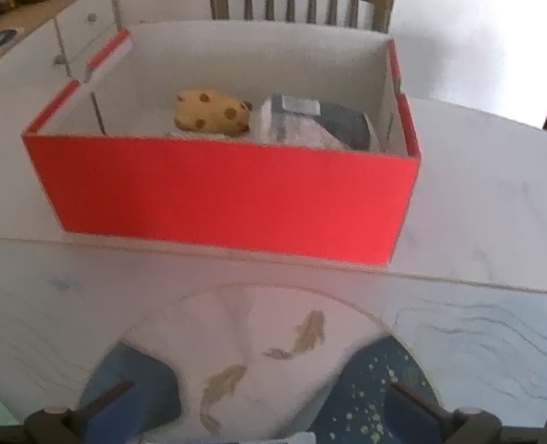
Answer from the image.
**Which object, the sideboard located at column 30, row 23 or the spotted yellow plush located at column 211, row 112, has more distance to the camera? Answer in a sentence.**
Given the sideboard located at column 30, row 23 and the spotted yellow plush located at column 211, row 112, the farther one from the lens is the sideboard.

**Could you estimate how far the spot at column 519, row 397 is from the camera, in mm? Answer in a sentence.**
From the lens, the spot at column 519, row 397 is about 256 mm away.

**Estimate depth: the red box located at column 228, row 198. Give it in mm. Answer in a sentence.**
From the lens, the red box located at column 228, row 198 is about 299 mm away.

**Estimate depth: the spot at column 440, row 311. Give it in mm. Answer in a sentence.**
The spot at column 440, row 311 lies at roughly 307 mm from the camera.

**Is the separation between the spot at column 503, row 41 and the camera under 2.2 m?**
yes

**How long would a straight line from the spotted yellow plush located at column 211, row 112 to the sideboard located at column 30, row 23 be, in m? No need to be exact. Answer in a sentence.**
The 3D distance between the spotted yellow plush located at column 211, row 112 and the sideboard located at column 30, row 23 comes to 0.66 m.

